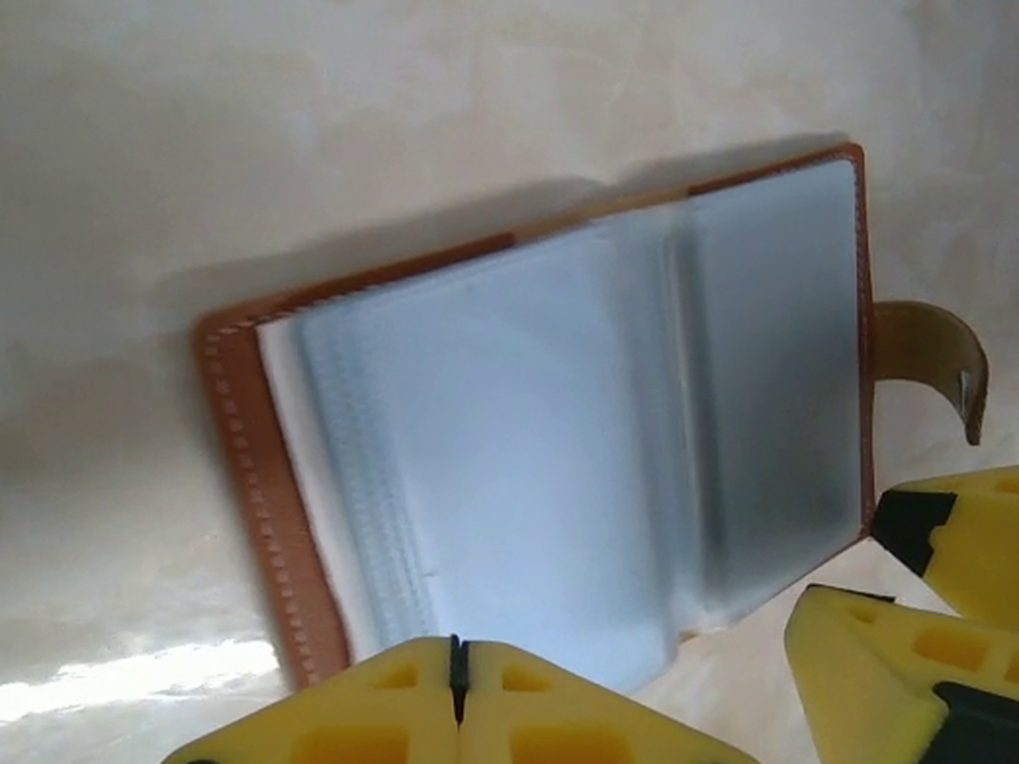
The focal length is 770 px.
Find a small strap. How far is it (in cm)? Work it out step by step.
Location: (926, 346)
Opposite edges: (875, 319), (986, 395)
Apparent span = √((986 - 875)² + (395 - 319)²) = 135 px
True span ≈ 3.4 cm
Depth = focal length × true span / apparent span = 770 × 3.4 / 135 = 19.4 cm
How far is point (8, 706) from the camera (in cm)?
11.3
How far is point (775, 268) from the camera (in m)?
0.16
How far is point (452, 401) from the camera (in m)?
0.13
